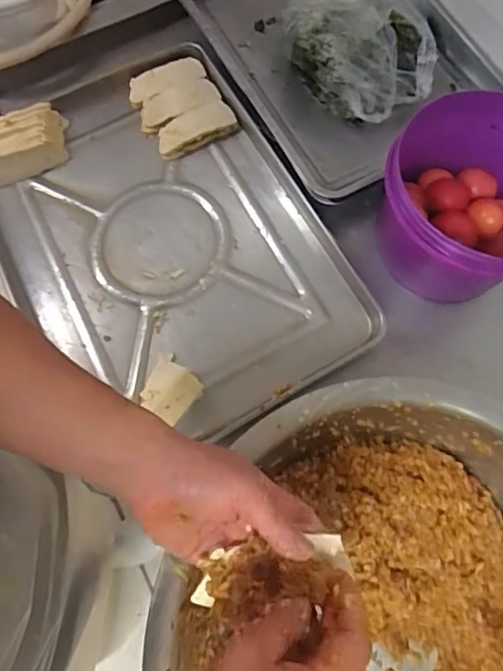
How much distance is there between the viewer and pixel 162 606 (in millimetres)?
525

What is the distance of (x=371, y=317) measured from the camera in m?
0.700

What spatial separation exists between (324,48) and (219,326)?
40.9 cm

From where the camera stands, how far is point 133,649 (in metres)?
1.328

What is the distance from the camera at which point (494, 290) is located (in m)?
0.704

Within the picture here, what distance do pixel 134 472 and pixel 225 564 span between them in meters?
0.101

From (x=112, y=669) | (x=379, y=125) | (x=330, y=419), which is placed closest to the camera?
(x=330, y=419)

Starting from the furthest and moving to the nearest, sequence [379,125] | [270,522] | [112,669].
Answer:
[112,669], [379,125], [270,522]

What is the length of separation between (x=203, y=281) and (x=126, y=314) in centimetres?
11.1

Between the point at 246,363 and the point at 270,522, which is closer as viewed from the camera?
the point at 270,522

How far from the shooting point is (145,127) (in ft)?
2.662

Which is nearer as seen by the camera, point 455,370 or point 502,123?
point 502,123

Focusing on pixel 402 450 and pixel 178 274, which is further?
pixel 178 274

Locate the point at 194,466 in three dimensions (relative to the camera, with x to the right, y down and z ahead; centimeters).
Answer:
(-4.3, 9.6, 43.8)

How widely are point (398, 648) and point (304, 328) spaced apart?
0.364 meters

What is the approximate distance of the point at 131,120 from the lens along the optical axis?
819 millimetres

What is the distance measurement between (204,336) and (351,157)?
33.8 cm

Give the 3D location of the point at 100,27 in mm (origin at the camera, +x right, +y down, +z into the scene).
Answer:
(-244, -494, 823)

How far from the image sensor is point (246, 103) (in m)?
0.756

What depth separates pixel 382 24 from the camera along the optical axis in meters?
0.717

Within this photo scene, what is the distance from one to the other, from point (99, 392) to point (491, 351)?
0.506 meters

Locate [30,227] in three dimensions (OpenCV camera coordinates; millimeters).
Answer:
(-317, -156, 778)

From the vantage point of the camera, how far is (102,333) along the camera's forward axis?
734 mm
